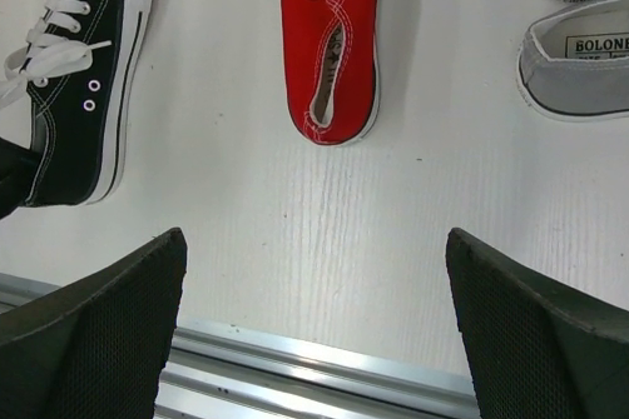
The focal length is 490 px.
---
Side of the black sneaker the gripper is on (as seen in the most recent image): right
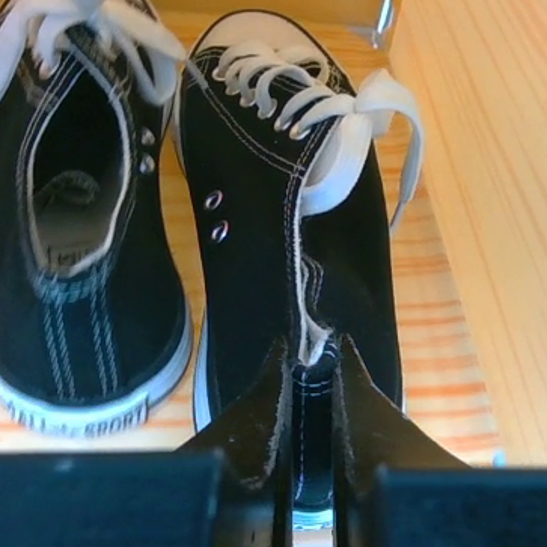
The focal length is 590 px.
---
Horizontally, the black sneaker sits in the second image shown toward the left.
